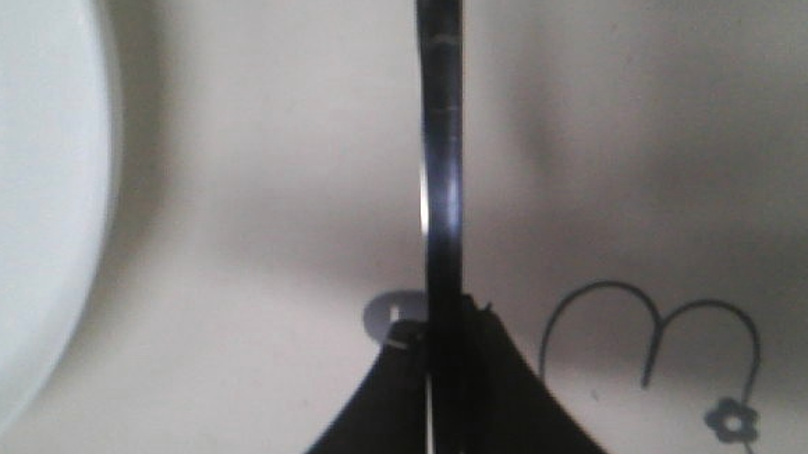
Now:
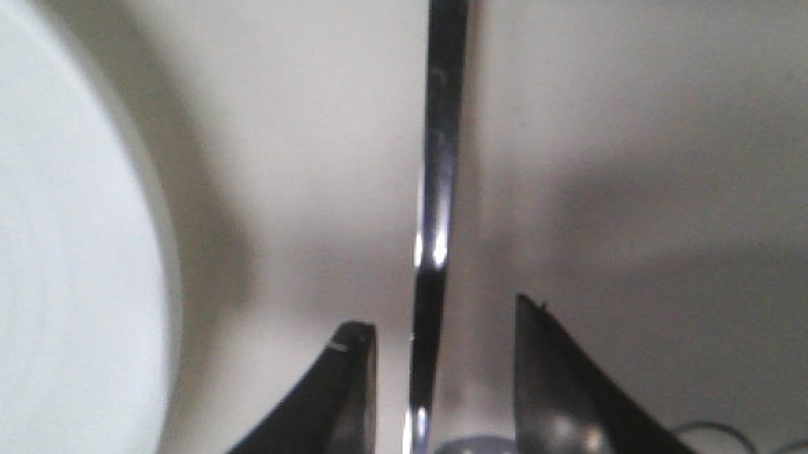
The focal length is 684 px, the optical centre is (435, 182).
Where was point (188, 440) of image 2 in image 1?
[124, 278]
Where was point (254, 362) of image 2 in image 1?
[193, 205]
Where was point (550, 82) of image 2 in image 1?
out of view
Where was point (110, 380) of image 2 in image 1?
[49, 212]
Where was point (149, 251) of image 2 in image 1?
[94, 83]
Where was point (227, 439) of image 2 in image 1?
[163, 278]
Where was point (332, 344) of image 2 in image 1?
on the gripper
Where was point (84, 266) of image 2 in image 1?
[26, 99]
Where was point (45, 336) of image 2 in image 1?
out of view
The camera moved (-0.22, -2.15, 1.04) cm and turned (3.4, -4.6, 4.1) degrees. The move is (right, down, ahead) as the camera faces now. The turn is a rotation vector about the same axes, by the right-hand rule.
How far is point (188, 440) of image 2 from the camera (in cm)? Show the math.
Same point in image 1: (124, 278)
Lens distortion: small
Without the rotation = (124, 278) rotated by (-3.4, 4.6, -4.1) degrees = (194, 336)
Disparity in y = 336 - 440 = -104 px
Pixels from centre = 336 - 182 = 154 px
Depth = (focal length * move down - pixels from centre * move ahead) / disparity = (684 * (-2.15) - 154 * 1.04) / (-104) = (-1470.6 - 160.16) / (-104) = -1630.76 / (-104) = 15.7 cm
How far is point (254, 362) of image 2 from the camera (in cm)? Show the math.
Same point in image 1: (193, 205)
Lens distortion: small
Without the rotation = (193, 205) rotated by (-3.4, 4.6, -4.1) degrees = (256, 260)
Disparity in y = 260 - 362 = -102 px
Pixels from centre = 260 - 182 = 78 px
Depth = (focal length * move down - pixels from centre * move ahead) / disparity = (684 * (-2.15) - 78 * 1.04) / (-102) = (-1470.6 - 81.12) / (-102) = -1551.72 / (-102) = 15.2 cm
